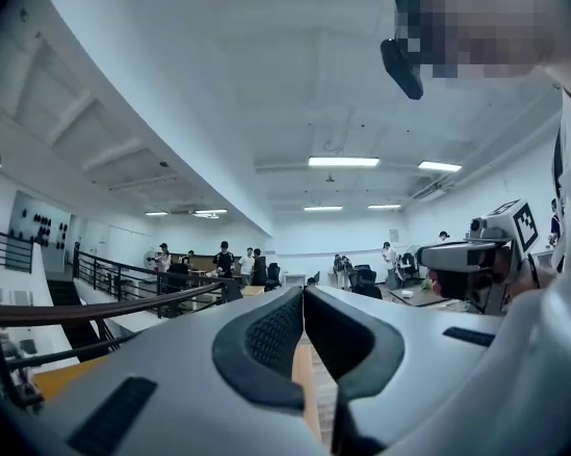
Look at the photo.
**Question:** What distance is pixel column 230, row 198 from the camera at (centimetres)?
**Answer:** 231.5

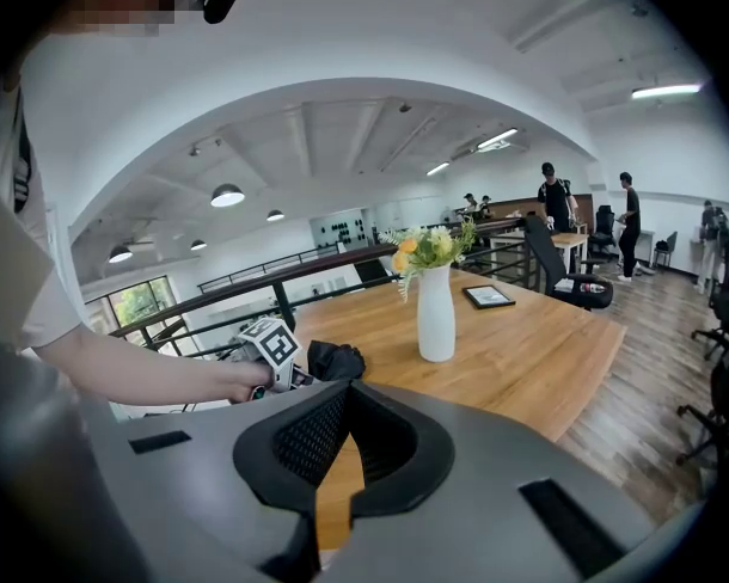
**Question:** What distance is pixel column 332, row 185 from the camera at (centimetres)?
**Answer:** 551.6

